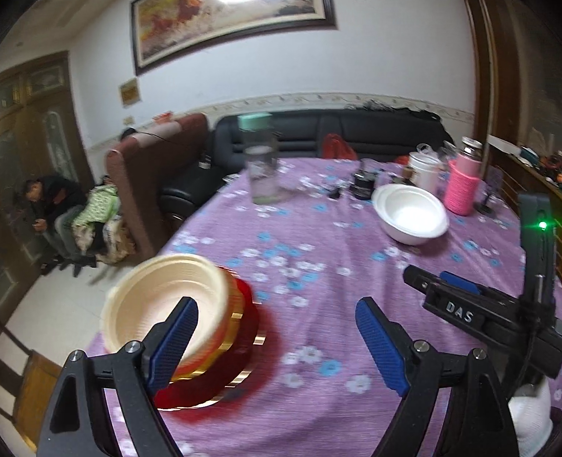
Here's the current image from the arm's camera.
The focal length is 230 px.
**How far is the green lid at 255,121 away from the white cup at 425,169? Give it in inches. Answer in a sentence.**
The green lid at 255,121 and the white cup at 425,169 sit about 15.9 in from each other.

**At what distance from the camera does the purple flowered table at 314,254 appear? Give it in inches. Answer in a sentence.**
From where the picture was taken, the purple flowered table at 314,254 is about 14.7 in away.

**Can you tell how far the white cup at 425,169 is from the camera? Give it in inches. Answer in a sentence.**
The z-distance from the camera to the white cup at 425,169 is 17.6 in.

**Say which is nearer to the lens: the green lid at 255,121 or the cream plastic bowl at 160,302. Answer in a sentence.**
Out of the green lid at 255,121 and the cream plastic bowl at 160,302, closest to the camera is the cream plastic bowl.

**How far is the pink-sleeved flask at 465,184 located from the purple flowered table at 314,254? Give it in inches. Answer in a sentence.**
The 3D distance between the pink-sleeved flask at 465,184 and the purple flowered table at 314,254 comes to 15.6 in.

